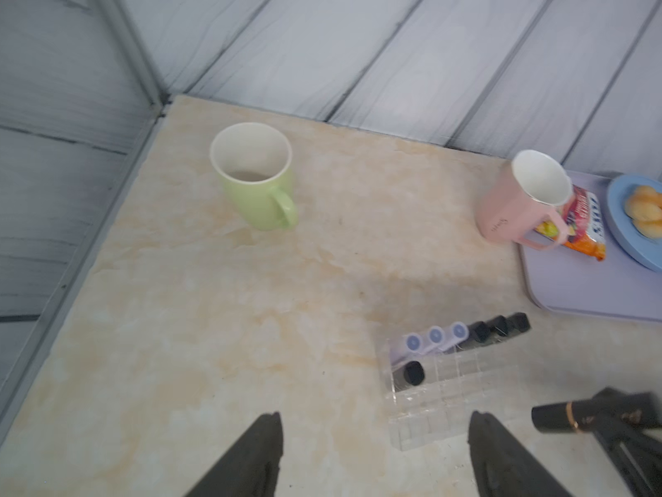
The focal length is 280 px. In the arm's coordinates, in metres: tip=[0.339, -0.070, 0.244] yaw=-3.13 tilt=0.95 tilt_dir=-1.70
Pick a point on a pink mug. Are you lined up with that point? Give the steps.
Pink mug: at (536, 202)
Going straight down, the gripper lands at: (325, 416)
Error right in the picture: about 0.226 m
Error up in the picture: about 0.210 m
Picture right, in the arm's axes = (cos(yaw), sin(yaw)) = (cos(-3.13), sin(-3.13)) = (-1.000, -0.012)
Picture up, in the arm's axes = (-sin(yaw), cos(yaw)) = (0.012, -1.000)
Move = error right * picture right + error up * picture up = 0.226 * (-1.000, -0.012) + 0.210 * (0.012, -1.000) = (-0.223, -0.213) m
Goal = tip + move = (0.339, -0.070) + (-0.223, -0.213) = (0.116, -0.283) m
Length of the move = sqrt((-0.223)^2 + (-0.213)^2) = 0.308 m
Lined up (within 0.02 m)? 0.308 >= 0.02, so no
